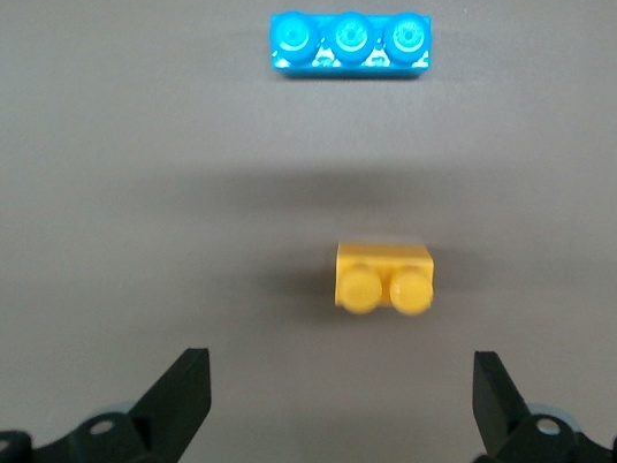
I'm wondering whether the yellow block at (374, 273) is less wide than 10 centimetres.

Yes

